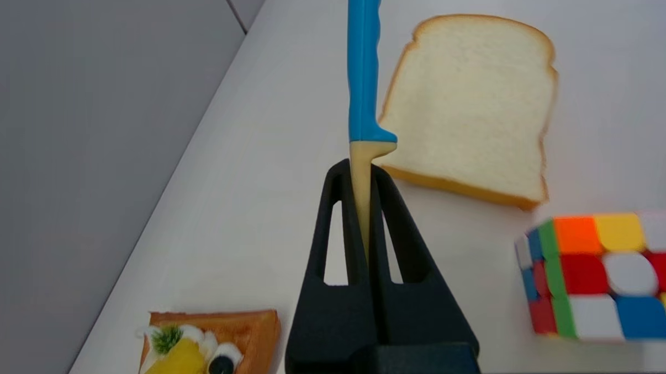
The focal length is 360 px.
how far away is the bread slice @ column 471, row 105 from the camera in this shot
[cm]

Somewhere near 23.2 centimetres.

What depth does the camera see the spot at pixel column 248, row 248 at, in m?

It's 0.263 metres away.

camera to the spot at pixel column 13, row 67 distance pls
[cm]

Roughly 18.2 centimetres from the viewpoint.

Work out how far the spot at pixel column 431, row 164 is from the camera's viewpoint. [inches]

The spot at pixel column 431, row 164 sits about 8.9 inches away.

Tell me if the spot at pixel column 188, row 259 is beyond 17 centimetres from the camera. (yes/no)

Yes.

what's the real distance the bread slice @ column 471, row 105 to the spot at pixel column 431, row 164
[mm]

That's roughly 49 millimetres.

